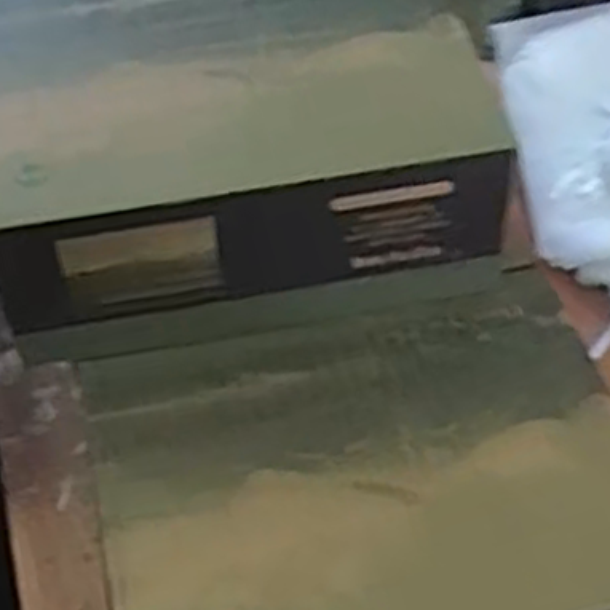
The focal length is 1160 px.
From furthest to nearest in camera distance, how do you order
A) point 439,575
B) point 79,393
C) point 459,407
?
point 79,393
point 459,407
point 439,575

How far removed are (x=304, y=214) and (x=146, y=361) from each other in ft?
0.507

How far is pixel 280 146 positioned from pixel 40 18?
0.229 meters

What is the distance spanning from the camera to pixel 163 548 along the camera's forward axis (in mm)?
663

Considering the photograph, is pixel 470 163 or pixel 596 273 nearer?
pixel 470 163

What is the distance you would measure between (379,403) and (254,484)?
9.9 cm

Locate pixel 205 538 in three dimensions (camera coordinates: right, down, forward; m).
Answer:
(-0.057, 0.134, 0.667)

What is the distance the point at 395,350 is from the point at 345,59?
0.193 metres

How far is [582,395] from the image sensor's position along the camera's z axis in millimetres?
727

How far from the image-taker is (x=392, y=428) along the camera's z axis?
71.7 centimetres

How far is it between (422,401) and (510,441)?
0.061m

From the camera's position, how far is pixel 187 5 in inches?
31.94

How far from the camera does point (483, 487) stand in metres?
0.688

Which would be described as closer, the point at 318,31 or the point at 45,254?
the point at 45,254

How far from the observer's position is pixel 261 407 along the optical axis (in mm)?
737

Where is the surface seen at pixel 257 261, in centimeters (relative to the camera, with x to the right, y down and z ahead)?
(-3.0, -2.8, 72.8)

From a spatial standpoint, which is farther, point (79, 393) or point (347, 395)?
point (79, 393)

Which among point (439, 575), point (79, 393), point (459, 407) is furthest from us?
point (79, 393)

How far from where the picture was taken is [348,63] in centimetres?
75.2

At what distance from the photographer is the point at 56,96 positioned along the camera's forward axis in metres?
0.745

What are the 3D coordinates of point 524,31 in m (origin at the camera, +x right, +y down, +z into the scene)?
(0.211, -0.263, 1.113)

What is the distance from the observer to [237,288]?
0.743 metres

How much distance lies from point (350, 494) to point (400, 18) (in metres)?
0.320
